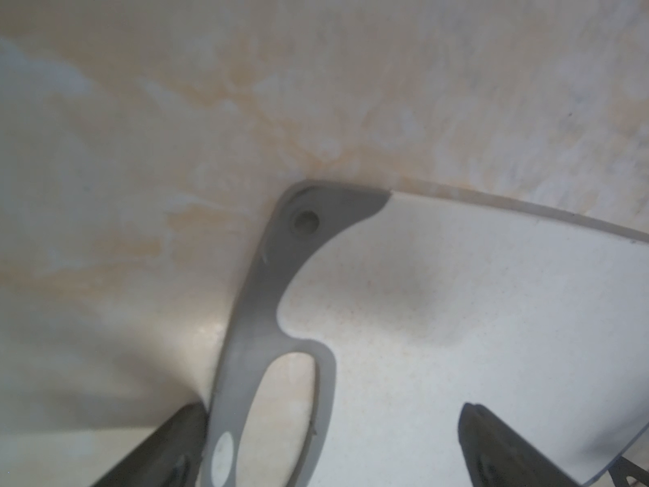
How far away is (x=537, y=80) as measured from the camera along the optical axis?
8.0cm

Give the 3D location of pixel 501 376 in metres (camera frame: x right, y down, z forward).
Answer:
(0.087, 0.061, 0.132)

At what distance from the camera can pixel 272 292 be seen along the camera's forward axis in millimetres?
78

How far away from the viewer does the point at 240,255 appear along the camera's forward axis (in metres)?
0.072

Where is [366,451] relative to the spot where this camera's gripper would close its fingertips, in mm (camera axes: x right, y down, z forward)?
(20, 35, 28)

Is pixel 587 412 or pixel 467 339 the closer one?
pixel 467 339

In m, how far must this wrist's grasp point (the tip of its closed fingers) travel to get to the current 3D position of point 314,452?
0.033

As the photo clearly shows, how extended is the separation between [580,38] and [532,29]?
1.8 cm

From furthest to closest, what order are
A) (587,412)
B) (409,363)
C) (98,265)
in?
(587,412)
(409,363)
(98,265)

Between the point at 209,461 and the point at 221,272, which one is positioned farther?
the point at 209,461

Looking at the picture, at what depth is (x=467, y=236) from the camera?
0.093 m

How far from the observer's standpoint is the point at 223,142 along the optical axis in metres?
0.062

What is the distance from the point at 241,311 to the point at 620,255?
0.165 metres

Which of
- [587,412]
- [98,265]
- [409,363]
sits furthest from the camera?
[587,412]

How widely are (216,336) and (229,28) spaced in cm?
7.1

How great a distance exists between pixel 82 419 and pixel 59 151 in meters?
0.070

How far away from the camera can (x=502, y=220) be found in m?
0.095

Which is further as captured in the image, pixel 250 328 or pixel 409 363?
pixel 409 363

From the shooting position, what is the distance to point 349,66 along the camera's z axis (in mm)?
64

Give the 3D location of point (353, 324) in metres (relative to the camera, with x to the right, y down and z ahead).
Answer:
(0.010, 0.026, 0.092)

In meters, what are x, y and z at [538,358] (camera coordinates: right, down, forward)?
(0.108, 0.055, 0.136)

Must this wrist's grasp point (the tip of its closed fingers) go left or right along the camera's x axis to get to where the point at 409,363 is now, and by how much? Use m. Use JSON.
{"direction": "right", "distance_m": 0.035}

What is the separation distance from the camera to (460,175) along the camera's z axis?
8.4 cm

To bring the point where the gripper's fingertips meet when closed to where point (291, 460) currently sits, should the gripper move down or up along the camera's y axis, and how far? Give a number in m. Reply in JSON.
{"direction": "down", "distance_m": 0.031}

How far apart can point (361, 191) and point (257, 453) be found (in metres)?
0.100

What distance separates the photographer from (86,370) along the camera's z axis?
2.79 inches

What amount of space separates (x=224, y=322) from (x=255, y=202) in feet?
0.113
